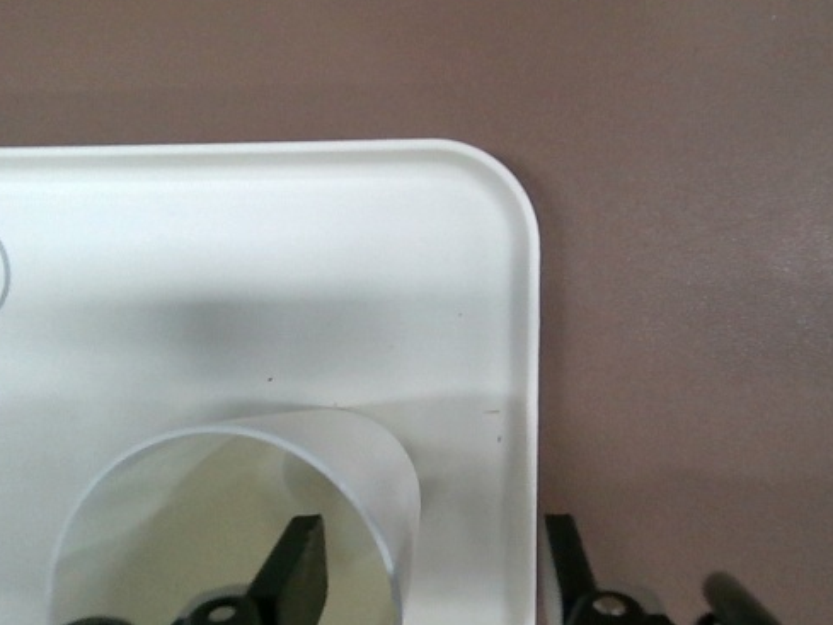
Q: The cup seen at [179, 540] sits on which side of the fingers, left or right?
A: left
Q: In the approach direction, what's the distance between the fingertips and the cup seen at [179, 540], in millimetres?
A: about 15 millimetres
